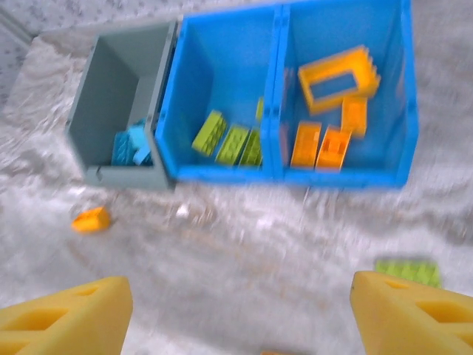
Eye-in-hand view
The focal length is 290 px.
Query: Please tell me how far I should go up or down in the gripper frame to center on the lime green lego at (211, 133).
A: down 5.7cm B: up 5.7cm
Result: A
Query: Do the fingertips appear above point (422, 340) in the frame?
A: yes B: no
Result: A
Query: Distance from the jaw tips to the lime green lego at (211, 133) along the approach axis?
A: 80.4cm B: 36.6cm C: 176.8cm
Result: B
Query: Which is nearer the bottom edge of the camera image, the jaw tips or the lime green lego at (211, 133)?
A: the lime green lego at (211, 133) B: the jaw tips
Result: B
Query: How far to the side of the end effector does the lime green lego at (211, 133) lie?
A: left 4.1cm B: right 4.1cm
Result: A
